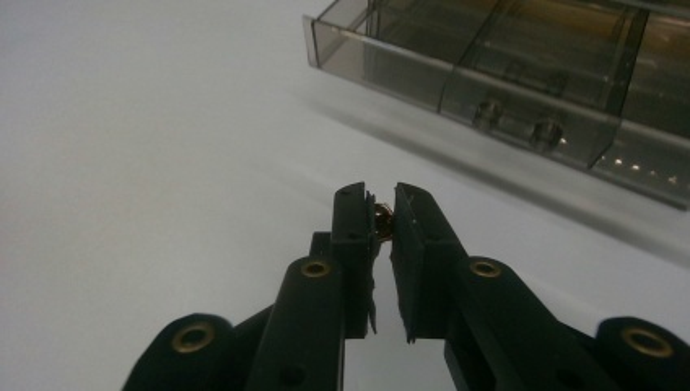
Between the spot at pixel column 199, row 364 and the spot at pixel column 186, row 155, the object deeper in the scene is the spot at pixel column 186, row 155.
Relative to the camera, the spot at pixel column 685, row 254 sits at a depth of 206 mm.
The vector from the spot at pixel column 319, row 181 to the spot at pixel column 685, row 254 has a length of 224 mm.
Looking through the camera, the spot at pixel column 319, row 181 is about 240 mm away.
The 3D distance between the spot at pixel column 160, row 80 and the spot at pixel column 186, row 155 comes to 96 mm.
